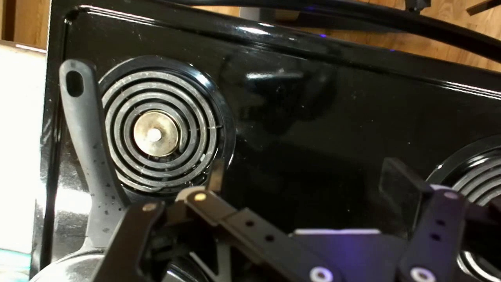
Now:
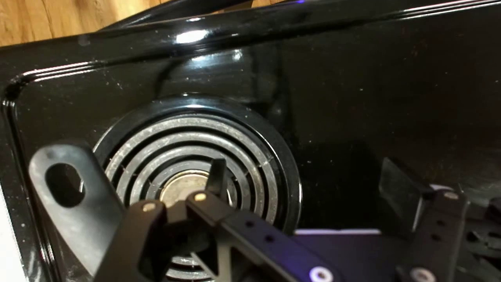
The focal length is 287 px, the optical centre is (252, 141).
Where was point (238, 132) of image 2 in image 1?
[203, 99]
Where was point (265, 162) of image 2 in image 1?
[213, 127]
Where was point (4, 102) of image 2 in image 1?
[65, 20]
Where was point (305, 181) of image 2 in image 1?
[237, 153]
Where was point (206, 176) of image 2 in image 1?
[171, 119]
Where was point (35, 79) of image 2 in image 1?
[89, 11]
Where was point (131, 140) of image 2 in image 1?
[132, 75]
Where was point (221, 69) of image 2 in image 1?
[210, 52]
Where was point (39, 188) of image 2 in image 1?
[61, 81]
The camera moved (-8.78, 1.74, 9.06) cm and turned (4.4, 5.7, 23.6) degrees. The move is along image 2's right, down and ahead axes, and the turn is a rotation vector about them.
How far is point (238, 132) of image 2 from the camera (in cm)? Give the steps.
In image 1: (203, 99)
Lens distortion: small
With the camera's turn undone = (203, 99) rotated by (-4.4, -5.7, -23.6) degrees = (166, 149)
Shift in x = 166 - 238 = -72 px
Pixels from centre = 166 - 252 = -86 px
Depth = (focal length * move right - pixels from centre * move ahead) / shift = (287 * (-8.78) - (-86) * 9.06) / (-72) = (-2519.86 - (-779.16)) / (-72) = -1740.7 / (-72) = 24.2 cm
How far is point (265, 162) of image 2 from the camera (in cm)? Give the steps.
In image 1: (213, 127)
Lens distortion: small
With the camera's turn undone = (213, 127) rotated by (-4.4, -5.7, -23.6) degrees = (186, 171)
Shift in x = 186 - 265 = -79 px
Pixels from centre = 186 - 252 = -66 px
Depth = (focal length * move right - pixels from centre * move ahead) / shift = (287 * (-8.78) - (-66) * 9.06) / (-79) = (-2519.86 - (-597.96)) / (-79) = -1921.9 / (-79) = 24.3 cm
